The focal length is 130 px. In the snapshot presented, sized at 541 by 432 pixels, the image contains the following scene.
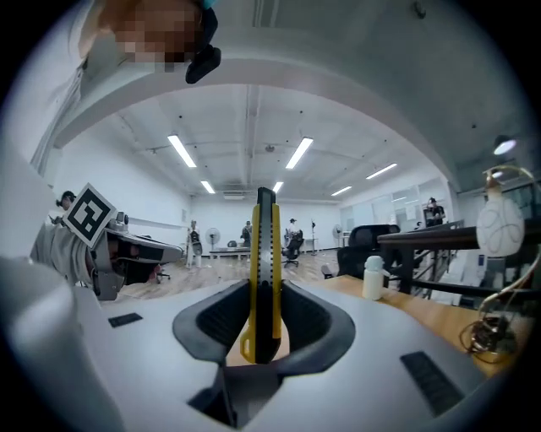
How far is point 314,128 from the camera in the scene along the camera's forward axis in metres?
2.687

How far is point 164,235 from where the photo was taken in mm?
3509

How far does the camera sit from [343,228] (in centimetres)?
557.0

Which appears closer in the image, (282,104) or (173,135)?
(173,135)

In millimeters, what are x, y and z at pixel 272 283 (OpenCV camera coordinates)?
(4, 56, 103)

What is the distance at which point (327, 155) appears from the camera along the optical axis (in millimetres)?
3642

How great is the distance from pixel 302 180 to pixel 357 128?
3017 millimetres

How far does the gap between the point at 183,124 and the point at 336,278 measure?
341.5 cm

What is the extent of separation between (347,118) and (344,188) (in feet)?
11.246

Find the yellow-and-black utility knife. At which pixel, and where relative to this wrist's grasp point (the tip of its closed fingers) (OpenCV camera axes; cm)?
(263, 270), offset (0.3, -0.8, -0.1)

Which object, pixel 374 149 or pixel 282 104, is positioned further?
pixel 374 149

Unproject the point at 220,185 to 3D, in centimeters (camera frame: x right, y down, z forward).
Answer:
(-204.1, -142.0, 523.2)

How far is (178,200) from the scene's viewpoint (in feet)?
14.369

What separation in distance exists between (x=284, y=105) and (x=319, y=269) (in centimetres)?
399.8

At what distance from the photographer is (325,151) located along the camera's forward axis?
3431 mm

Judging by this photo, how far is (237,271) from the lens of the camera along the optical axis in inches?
134.21

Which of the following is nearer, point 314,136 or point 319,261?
point 314,136

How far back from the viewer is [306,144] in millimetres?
2301
